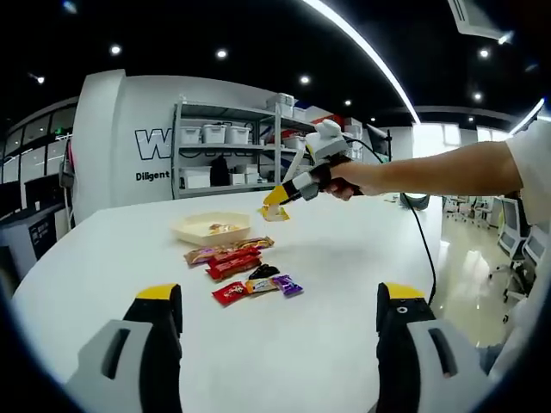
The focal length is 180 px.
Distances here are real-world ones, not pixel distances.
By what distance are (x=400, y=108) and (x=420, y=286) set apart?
5502mm

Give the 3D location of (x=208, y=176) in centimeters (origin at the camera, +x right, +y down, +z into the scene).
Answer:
(-93.0, -38.5, 225.3)

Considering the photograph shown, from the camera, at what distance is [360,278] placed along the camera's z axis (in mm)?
249

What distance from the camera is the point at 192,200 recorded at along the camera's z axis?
0.963 meters

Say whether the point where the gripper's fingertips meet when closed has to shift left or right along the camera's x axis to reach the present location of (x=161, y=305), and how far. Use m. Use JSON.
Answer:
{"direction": "left", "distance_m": 0.061}

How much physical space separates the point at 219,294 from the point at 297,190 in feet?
0.681

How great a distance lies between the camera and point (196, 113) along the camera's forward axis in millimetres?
2169

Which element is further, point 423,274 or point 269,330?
point 423,274

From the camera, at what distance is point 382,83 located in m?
2.793

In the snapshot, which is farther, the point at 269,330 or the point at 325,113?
the point at 325,113

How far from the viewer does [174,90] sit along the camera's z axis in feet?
6.819

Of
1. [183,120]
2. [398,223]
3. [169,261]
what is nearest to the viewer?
[169,261]

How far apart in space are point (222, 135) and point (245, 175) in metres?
0.762

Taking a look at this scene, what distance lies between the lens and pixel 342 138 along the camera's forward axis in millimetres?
307

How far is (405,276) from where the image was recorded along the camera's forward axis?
23.1 cm

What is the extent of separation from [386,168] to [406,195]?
2.212 ft

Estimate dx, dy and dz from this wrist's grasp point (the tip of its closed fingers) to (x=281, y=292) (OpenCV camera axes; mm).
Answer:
(6, 67, 102)

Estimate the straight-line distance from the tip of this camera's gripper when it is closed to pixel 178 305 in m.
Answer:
0.071

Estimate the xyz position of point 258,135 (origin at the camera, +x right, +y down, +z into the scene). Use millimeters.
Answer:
(-369, -1257, 3063)

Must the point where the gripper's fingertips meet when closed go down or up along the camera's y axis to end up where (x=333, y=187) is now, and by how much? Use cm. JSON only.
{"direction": "up", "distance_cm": 8.6}

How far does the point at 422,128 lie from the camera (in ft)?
11.699

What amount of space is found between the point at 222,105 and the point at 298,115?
1.410 metres

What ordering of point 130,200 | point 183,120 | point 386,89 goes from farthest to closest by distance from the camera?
point 386,89
point 183,120
point 130,200

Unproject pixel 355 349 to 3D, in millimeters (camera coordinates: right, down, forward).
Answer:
(74, 138, 122)

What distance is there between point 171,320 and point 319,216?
1.981ft

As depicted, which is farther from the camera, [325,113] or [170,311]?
[325,113]

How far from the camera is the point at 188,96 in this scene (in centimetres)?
224.5
